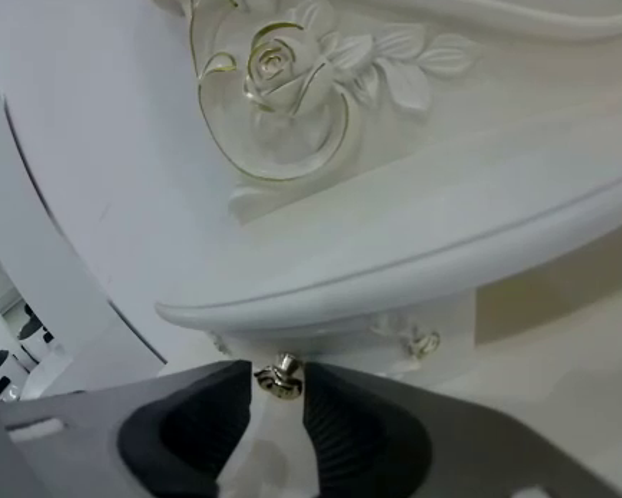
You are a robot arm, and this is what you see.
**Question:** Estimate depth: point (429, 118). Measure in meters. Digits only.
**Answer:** 0.134

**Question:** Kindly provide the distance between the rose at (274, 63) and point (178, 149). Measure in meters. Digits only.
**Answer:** 0.183

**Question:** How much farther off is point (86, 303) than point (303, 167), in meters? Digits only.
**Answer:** 0.342

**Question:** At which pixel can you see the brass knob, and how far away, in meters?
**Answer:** (277, 378), 0.098m

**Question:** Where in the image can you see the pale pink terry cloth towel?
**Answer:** not found

